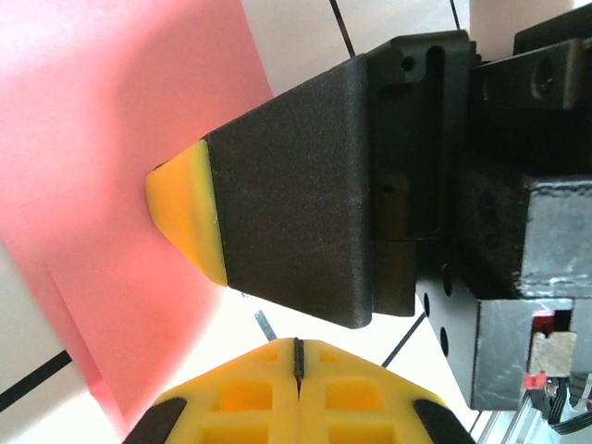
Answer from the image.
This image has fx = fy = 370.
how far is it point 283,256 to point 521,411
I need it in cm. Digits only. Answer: 30.4
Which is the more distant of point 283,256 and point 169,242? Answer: point 169,242
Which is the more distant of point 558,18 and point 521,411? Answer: point 521,411
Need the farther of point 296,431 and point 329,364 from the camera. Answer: point 329,364
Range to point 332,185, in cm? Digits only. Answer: 7.6
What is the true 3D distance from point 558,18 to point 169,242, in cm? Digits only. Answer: 11.0
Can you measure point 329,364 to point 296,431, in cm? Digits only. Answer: 2.2
